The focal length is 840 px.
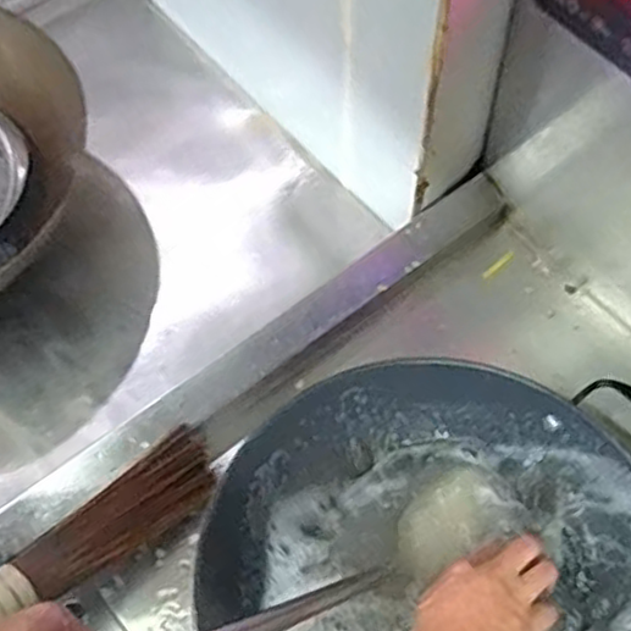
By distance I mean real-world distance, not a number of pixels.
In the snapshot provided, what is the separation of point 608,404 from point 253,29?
68.0cm

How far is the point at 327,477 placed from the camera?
729 millimetres

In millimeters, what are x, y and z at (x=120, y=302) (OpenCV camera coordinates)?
(-213, -11, 920)

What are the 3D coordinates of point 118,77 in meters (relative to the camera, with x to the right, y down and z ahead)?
(-0.256, -0.304, 1.137)

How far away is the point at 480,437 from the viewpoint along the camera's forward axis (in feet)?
2.43

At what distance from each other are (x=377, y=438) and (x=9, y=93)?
613 mm

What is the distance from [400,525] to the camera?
2.338 feet

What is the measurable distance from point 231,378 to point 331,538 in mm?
195

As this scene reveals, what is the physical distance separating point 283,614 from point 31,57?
2.411ft

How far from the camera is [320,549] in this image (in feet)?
2.27

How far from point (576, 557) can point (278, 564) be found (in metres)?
0.26

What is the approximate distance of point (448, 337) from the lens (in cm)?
89.9

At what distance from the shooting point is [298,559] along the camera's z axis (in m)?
0.69

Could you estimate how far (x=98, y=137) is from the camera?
1047mm

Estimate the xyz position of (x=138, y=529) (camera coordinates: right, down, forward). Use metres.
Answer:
(-0.159, 0.193, 0.734)

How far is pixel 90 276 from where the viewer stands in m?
0.93

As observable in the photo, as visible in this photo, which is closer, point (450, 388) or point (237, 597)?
point (237, 597)

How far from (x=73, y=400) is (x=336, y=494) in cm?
31.7

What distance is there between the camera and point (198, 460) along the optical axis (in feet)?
2.52
